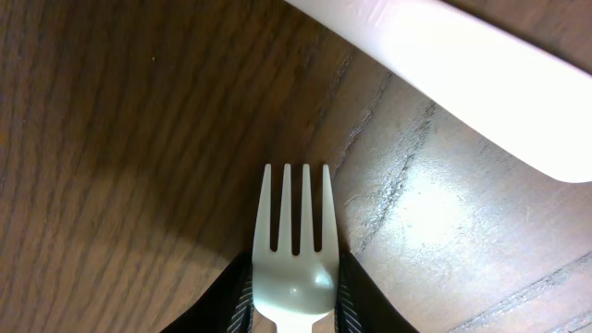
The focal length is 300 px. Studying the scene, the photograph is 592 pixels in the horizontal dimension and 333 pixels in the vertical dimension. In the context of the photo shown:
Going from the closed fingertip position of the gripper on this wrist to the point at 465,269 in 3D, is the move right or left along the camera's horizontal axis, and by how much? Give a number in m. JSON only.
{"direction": "right", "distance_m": 0.054}

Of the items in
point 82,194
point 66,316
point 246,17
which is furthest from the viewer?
point 66,316

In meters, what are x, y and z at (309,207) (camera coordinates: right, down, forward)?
(0.005, 0.012, 0.085)

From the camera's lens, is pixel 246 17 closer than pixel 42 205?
Yes

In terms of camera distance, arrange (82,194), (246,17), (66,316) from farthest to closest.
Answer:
1. (66,316)
2. (82,194)
3. (246,17)

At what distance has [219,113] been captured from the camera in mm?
76

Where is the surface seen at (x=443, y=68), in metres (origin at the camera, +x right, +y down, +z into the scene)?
(0.035, -0.022, 0.069)

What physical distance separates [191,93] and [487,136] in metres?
0.075

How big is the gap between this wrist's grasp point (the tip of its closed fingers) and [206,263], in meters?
0.028

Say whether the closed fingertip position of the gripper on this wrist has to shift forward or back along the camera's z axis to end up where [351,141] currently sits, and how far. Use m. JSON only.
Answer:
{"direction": "back", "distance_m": 0.017}

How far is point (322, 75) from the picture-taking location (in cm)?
7.1

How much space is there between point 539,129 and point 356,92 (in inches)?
1.80

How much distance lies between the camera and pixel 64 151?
0.272ft

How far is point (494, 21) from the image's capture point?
65mm

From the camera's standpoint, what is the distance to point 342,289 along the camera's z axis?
0.083 metres

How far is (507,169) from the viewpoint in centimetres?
7.9

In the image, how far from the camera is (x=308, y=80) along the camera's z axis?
0.236 ft

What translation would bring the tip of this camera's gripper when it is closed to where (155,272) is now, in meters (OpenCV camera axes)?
(-0.046, 0.001, 0.006)

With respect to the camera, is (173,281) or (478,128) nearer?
(478,128)

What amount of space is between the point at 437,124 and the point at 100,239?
0.106m

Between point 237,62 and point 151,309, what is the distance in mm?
94

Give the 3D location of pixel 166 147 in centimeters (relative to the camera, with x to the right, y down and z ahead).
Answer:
(-3.4, -0.5, 8.1)

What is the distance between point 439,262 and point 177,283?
0.086 metres

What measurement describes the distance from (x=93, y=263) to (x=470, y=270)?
12.3 centimetres

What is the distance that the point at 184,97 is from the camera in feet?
0.246

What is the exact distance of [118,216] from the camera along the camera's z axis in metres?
0.091
